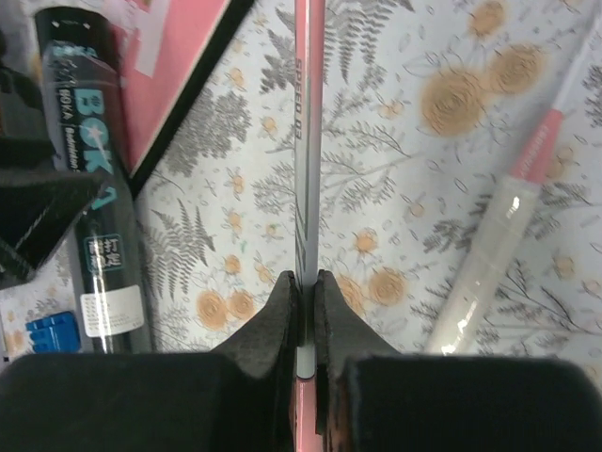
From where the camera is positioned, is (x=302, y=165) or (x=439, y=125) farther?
(x=439, y=125)

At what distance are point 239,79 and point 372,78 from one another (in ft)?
0.425

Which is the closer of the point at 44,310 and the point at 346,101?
the point at 346,101

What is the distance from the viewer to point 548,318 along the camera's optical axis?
0.256 m

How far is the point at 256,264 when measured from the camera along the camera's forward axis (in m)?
0.376

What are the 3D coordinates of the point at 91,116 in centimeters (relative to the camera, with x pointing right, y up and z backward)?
(-20.0, 10.5, -39.2)

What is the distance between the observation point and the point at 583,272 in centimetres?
24.5

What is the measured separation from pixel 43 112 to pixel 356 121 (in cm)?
44.1

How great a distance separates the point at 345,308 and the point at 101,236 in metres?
0.360

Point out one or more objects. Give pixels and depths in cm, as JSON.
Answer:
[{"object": "pink-framed racket", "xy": [309, 141], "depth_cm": 10.6}, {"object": "small blue block", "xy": [53, 331], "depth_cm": 52.3}]

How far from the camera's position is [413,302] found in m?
0.302

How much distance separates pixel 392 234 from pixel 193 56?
246 millimetres

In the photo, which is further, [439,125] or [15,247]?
[439,125]

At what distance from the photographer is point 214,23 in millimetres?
360

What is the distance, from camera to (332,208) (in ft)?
1.088

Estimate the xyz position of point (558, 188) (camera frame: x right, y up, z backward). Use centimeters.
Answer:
(16.0, 2.3, -24.9)

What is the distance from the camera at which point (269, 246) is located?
36.7cm

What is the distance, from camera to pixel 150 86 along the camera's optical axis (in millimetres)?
412
